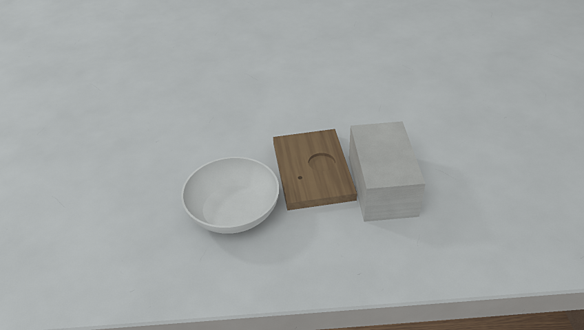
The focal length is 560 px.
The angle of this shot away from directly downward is 46 deg.
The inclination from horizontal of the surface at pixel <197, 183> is 61 deg.
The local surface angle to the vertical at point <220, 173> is 35 deg.
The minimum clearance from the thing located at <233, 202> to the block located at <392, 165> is 7.3 cm.
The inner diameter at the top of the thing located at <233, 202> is 8.4 cm.
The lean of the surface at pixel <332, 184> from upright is 90 deg.
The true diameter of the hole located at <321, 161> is 2.7 cm.
